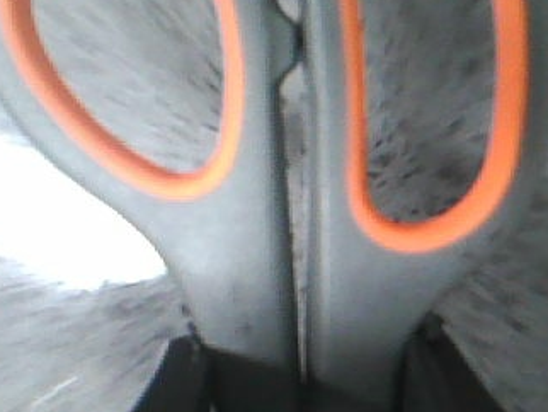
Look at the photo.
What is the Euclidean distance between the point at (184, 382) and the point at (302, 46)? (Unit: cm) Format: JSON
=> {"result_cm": 4.7}
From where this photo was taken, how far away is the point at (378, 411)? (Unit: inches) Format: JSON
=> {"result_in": 4.6}
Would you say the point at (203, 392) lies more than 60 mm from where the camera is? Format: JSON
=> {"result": true}
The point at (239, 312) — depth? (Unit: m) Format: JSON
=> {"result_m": 0.112}
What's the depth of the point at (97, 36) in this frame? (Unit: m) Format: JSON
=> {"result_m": 0.178}
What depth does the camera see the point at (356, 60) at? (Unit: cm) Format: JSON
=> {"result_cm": 11.1}
